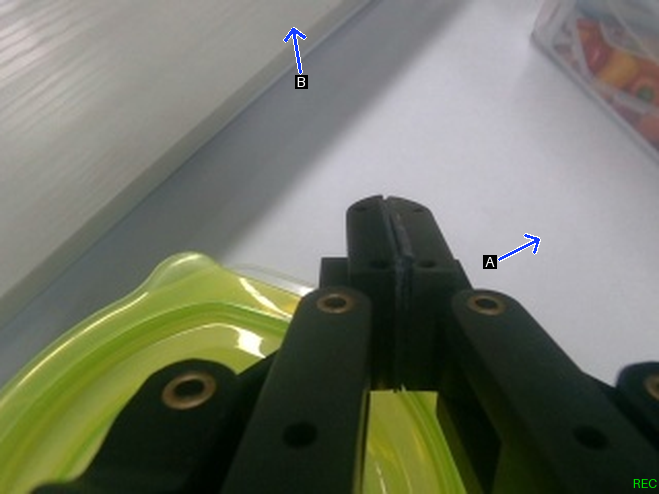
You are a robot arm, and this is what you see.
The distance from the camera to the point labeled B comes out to 0.202 metres.
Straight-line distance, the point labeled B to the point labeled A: 0.142 metres.
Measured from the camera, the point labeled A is 0.181 metres away.
